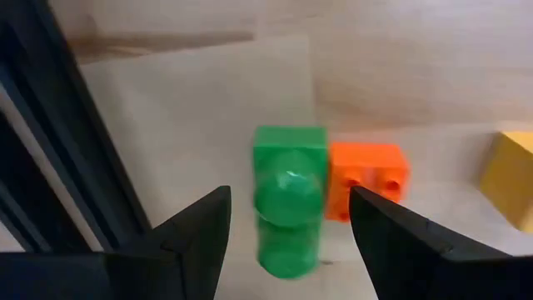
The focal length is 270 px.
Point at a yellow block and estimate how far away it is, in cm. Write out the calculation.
Pixel: (510, 177)
Edge pixels: (505, 131), (505, 217)
Apparent span = 217 - 131 = 86 px
True span ≈ 3.7 cm
Distance from the camera = focal length · true span / apparent span = 270 · 3.7 / 86 = 11.6 cm
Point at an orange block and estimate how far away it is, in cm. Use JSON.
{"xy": [366, 179], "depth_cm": 10.9}
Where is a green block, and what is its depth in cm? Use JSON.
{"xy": [288, 200], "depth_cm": 10.1}
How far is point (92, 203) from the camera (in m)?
0.155
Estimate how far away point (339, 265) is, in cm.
17.9
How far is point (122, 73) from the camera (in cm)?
12.9
